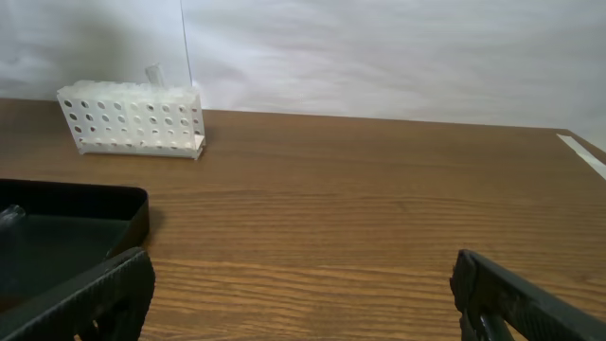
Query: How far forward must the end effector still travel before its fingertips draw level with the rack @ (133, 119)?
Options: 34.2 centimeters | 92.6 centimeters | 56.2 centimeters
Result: 34.2 centimeters
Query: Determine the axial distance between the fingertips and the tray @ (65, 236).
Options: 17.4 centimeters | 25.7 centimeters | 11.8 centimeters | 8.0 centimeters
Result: 17.4 centimeters
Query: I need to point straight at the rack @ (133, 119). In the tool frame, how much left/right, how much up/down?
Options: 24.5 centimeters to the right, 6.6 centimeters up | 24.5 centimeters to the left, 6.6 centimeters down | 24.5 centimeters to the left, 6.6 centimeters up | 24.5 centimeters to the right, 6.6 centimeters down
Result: 24.5 centimeters to the left, 6.6 centimeters down
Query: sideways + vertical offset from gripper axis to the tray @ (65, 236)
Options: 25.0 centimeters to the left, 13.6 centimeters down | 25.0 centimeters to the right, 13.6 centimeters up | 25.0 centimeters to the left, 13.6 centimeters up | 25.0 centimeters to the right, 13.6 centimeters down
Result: 25.0 centimeters to the left, 13.6 centimeters down
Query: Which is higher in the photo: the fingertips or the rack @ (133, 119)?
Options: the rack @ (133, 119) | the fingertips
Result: the rack @ (133, 119)
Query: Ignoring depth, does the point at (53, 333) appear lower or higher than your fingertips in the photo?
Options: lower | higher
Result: lower
